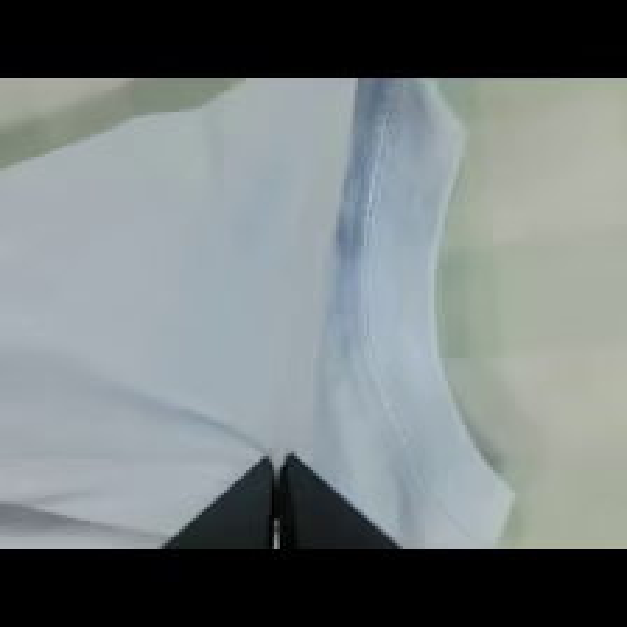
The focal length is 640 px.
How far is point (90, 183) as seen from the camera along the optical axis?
25.8 centimetres

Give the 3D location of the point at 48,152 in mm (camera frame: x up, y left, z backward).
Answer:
(79, 90, -258)

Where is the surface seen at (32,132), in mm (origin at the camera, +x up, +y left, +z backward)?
(86, 96, -257)

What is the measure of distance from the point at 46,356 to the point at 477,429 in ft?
0.620

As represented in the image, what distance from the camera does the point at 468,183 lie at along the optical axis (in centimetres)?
21.6

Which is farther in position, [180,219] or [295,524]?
[180,219]

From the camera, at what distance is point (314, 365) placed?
257 millimetres

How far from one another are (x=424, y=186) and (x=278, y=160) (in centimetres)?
5.3

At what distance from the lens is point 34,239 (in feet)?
0.897

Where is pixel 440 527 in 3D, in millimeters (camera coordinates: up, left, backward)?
(-74, -70, -265)

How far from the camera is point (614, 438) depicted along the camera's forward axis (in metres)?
0.225

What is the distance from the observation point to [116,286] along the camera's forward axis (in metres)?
0.270

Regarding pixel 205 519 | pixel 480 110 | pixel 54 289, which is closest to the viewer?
pixel 205 519

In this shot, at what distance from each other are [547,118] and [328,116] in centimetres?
7.0

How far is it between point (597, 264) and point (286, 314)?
110 mm

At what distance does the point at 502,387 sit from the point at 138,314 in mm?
149

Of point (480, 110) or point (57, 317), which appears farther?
point (57, 317)

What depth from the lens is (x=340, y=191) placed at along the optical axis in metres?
0.230

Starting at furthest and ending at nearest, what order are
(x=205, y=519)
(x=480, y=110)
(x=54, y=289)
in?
(x=54, y=289) > (x=480, y=110) > (x=205, y=519)

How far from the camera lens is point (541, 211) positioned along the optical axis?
209mm

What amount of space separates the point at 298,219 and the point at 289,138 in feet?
0.095

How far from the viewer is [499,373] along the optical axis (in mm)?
235
